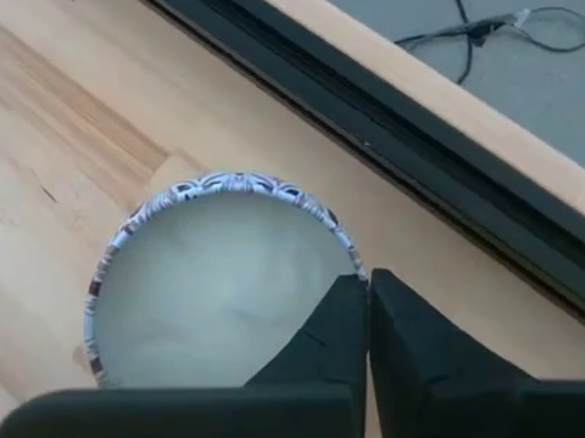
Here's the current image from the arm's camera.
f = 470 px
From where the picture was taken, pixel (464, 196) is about 13.0 centimeters away.
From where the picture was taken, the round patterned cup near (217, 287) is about 11.7 centimeters away.
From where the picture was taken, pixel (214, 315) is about 11.7 centimeters away.
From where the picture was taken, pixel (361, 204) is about 15.3 centimeters away.
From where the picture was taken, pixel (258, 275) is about 11.7 centimeters away.
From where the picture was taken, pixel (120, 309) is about 11.4 centimeters away.
